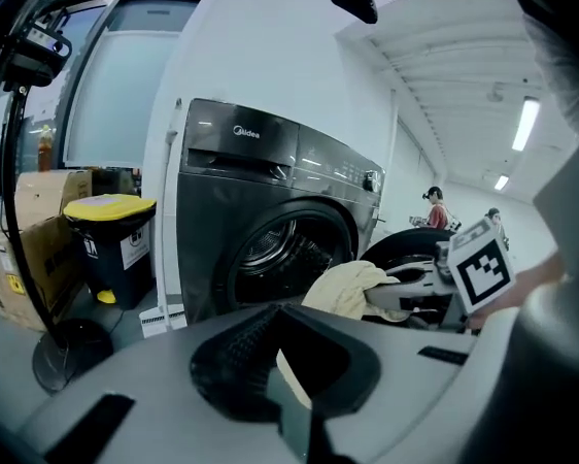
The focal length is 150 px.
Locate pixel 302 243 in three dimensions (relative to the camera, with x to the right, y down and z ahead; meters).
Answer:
(0.072, 0.067, 0.868)

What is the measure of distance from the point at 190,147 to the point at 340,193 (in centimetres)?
33.4

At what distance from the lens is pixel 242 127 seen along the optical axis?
228 millimetres

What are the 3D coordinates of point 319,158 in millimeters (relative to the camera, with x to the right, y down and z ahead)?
(67, -157, 312)

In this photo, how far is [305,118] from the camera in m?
1.015

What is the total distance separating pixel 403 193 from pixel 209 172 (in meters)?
3.275

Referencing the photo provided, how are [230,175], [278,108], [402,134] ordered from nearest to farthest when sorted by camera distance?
1. [230,175]
2. [278,108]
3. [402,134]

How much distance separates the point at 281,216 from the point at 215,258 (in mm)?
161

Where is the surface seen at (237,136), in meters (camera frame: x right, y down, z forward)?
(-0.087, -0.163, 0.230)

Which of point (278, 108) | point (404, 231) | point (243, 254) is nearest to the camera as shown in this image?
point (243, 254)

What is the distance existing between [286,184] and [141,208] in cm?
75.0

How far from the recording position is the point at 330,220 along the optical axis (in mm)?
412

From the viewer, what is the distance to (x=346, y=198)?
15.31 inches

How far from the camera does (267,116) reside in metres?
0.239

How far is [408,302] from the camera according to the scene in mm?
160

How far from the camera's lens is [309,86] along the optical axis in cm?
93.7

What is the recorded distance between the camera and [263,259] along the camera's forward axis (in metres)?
0.885

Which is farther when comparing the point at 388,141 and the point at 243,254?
the point at 388,141

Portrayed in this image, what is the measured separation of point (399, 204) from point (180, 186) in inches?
126.58

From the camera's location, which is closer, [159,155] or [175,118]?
[175,118]

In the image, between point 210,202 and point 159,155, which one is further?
point 159,155

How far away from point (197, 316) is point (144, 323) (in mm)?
483

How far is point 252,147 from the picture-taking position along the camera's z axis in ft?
0.809
